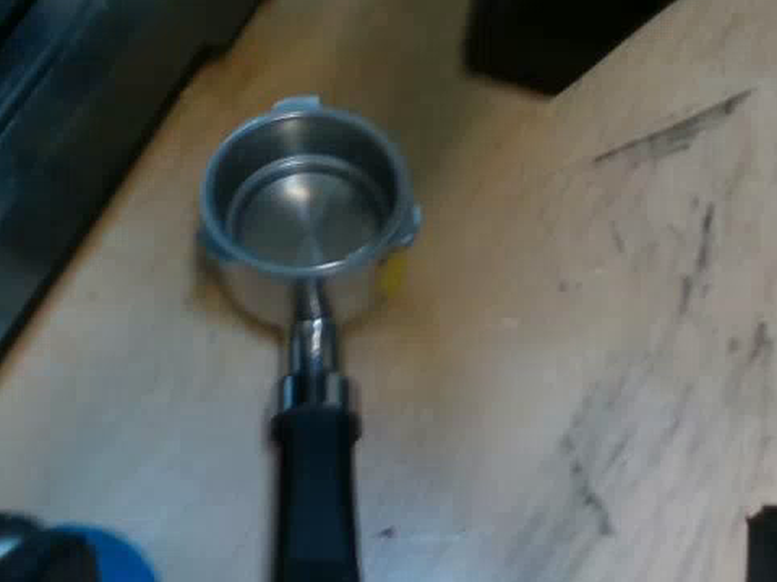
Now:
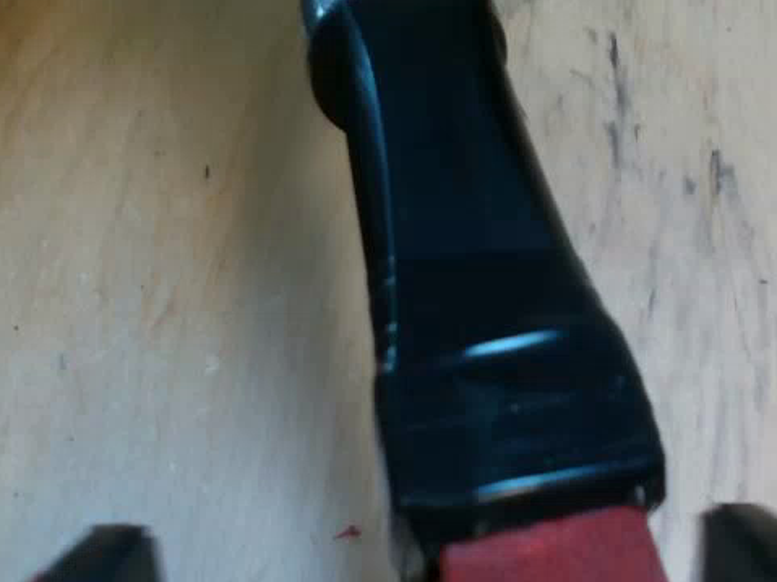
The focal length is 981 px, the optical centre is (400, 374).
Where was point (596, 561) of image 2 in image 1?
moved
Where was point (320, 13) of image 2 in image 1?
moved
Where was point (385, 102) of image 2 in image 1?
moved
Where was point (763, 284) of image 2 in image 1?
[766, 440]
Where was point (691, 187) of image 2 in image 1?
[734, 347]
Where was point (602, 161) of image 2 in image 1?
[671, 305]
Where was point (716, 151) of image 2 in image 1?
[763, 324]
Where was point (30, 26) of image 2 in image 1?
[260, 65]
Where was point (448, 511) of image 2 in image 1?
moved
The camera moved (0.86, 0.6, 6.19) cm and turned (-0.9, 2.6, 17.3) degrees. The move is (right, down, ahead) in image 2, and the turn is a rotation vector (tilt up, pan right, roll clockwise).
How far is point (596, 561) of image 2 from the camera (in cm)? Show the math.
Match in image 1: it moved, so can't triangulate
Estimated depth ≈ 8.8 cm
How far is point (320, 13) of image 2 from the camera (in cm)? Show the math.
Match in image 1: it moved, so can't triangulate
Estimated depth ≈ 13.1 cm
